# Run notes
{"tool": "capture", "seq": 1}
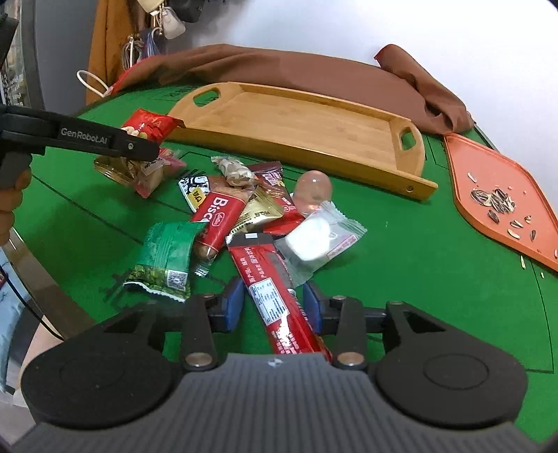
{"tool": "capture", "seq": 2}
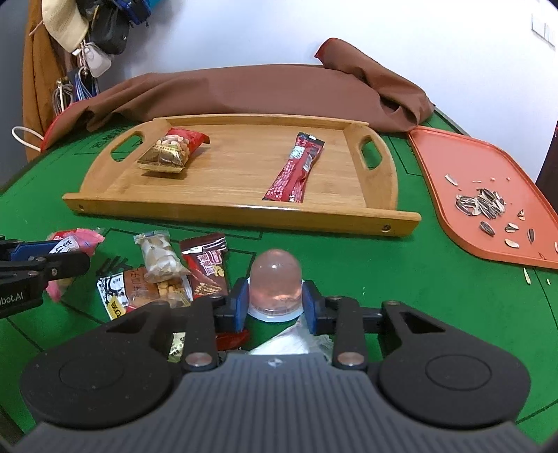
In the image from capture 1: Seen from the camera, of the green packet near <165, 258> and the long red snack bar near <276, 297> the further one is the green packet.
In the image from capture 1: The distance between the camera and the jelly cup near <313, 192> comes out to 8.7 inches.
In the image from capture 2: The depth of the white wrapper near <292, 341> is 5.3 inches.
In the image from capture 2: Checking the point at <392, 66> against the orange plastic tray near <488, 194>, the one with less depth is the orange plastic tray near <488, 194>.
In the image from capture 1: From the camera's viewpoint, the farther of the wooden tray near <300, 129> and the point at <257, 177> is the wooden tray near <300, 129>.
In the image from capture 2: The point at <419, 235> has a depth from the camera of 8.9 inches.
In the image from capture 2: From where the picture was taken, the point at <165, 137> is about 11.2 inches away.
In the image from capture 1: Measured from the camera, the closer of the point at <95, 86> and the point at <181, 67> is the point at <181, 67>.
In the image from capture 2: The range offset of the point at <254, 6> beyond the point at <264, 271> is 21.7 inches.
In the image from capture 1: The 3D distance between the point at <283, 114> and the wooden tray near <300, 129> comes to 2.4 inches.
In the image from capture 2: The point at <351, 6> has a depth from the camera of 24.9 inches.
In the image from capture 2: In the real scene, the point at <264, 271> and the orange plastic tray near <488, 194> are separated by 12.3 inches, point to point.
